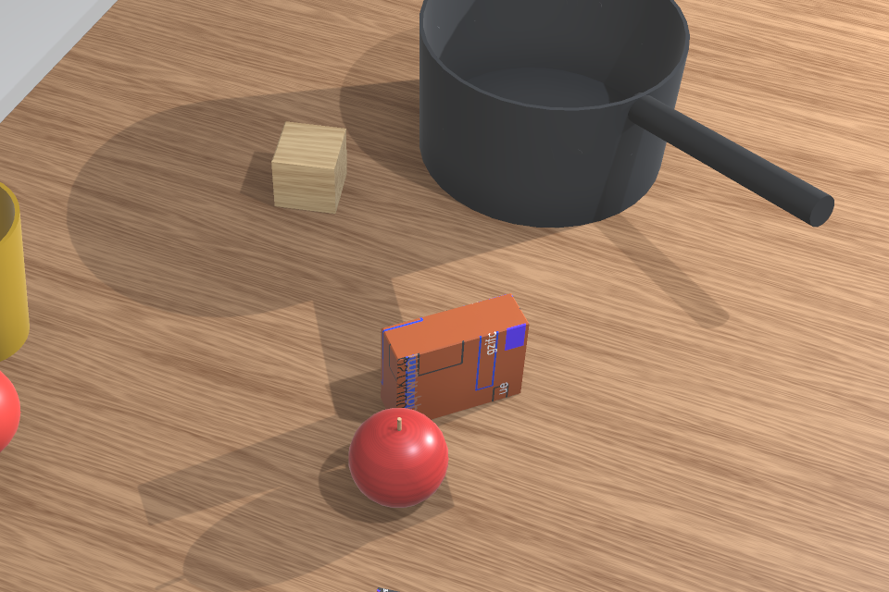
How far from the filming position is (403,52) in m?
1.17

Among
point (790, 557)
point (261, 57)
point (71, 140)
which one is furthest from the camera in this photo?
point (261, 57)

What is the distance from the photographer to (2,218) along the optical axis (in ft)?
2.94

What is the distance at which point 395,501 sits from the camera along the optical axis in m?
0.82

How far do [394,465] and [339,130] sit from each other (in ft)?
1.02

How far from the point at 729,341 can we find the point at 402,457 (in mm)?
273

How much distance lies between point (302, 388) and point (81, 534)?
0.17 metres

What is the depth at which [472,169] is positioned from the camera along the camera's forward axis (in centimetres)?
100.6

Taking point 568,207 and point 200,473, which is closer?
point 200,473

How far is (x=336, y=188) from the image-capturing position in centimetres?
101.5

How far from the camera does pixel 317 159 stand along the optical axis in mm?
998

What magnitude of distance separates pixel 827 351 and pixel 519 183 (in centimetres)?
24.7

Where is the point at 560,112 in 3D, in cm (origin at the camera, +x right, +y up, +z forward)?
(8.0, 12.7, 94.1)

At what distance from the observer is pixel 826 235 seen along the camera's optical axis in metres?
1.03

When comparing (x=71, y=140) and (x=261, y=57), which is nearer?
(x=71, y=140)

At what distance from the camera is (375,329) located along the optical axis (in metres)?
0.95

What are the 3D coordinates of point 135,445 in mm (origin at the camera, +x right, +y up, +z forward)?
(-197, -96, 873)
